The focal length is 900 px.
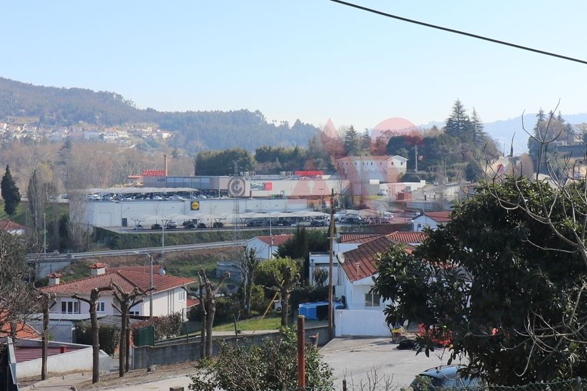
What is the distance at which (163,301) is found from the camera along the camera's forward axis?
150ft

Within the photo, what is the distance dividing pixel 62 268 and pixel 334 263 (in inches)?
1074

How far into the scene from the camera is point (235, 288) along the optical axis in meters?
55.3

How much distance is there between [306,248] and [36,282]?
16384mm

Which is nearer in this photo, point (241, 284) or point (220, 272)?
point (241, 284)

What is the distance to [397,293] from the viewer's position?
1585 cm

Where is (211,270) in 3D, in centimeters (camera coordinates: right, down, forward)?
(-594, 543, 6584)

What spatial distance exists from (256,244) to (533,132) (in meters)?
49.0

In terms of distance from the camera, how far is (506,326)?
14.2 m

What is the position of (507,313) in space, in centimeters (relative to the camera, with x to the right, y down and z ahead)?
(336, 184, 1414)

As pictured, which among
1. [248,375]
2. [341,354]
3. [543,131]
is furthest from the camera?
[341,354]

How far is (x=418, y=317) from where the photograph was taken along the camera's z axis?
1543 centimetres

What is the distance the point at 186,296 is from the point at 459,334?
36.9 m

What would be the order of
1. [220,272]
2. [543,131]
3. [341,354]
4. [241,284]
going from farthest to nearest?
[220,272] > [241,284] > [341,354] > [543,131]

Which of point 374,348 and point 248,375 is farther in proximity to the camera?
point 374,348

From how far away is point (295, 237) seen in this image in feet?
190

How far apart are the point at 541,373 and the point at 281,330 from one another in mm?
5652

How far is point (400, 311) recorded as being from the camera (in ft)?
52.2

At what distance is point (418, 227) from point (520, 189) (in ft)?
178

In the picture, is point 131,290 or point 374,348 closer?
point 374,348

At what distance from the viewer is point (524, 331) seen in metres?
13.9

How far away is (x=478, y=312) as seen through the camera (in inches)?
571

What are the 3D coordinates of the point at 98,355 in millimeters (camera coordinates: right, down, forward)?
(-6396, 5234, 29887)
